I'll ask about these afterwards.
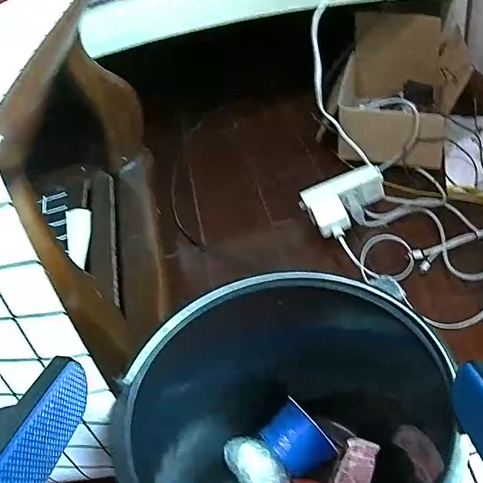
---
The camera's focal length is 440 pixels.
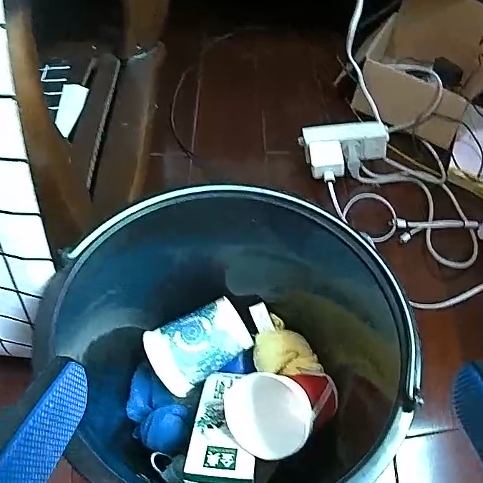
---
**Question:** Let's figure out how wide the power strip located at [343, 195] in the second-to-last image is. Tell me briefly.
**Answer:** I'd estimate 8.1cm.

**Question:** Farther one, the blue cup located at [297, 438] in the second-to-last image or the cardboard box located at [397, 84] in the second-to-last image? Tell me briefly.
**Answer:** The cardboard box is further.

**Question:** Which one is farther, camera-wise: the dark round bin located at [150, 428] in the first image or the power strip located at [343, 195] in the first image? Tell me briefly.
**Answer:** the power strip

